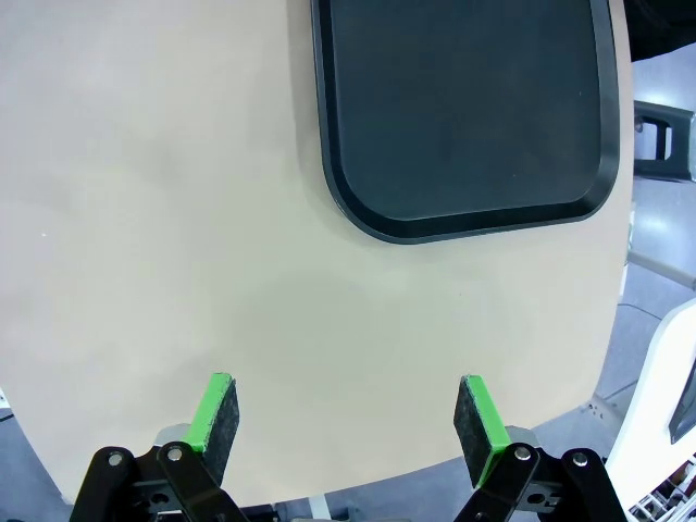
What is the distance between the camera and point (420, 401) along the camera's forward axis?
32.8 cm

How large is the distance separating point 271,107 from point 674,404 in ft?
2.609

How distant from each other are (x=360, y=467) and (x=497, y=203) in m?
0.261

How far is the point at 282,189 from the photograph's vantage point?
0.241 m

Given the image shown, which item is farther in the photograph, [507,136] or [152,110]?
[507,136]

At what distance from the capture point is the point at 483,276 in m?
0.303

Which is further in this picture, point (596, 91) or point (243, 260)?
point (596, 91)

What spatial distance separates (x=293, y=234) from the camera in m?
0.253

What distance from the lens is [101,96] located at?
190mm

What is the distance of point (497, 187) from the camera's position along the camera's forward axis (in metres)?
0.276

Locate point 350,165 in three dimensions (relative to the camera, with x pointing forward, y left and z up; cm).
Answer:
(24.4, -0.1, 6.6)

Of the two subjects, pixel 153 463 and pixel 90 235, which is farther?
pixel 90 235

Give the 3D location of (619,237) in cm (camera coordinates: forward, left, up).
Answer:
(33.8, -27.7, 3.4)

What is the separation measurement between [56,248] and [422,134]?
0.844 feet

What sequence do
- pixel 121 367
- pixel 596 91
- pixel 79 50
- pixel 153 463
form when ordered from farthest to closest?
pixel 596 91
pixel 121 367
pixel 79 50
pixel 153 463

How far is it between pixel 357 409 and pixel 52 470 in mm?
294

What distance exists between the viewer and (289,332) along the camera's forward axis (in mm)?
274

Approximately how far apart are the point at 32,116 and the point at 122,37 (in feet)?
0.256

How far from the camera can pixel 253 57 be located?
0.210 meters

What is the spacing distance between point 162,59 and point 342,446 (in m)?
0.326

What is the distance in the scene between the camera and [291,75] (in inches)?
8.63

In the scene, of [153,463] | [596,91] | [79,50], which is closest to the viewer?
[153,463]

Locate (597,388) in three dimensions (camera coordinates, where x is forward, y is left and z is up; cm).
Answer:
(178.7, -135.5, -64.5)
